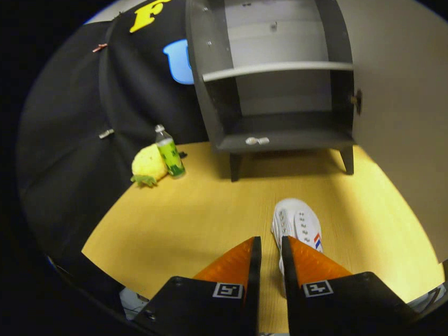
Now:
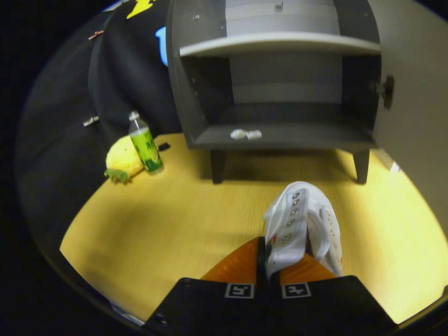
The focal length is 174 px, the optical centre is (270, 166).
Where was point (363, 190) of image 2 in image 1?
[352, 180]
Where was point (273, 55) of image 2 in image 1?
[272, 73]
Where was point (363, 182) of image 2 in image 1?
[351, 173]
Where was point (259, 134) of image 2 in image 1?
[267, 140]
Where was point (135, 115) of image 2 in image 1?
[161, 128]
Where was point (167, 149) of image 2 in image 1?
[185, 157]
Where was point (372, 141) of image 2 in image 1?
[353, 140]
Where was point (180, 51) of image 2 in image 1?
[204, 77]
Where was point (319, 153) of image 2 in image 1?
[314, 152]
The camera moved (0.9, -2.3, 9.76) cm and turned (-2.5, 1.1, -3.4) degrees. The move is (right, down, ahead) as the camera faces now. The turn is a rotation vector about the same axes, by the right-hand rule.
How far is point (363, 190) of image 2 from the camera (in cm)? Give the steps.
Match in image 1: (352, 180)
Lens distortion: too large to triangulate
Depth ≈ 31.8 cm
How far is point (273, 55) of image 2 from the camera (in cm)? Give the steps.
Match in image 1: (272, 73)
Lens distortion: too large to triangulate
Depth ≈ 39.4 cm
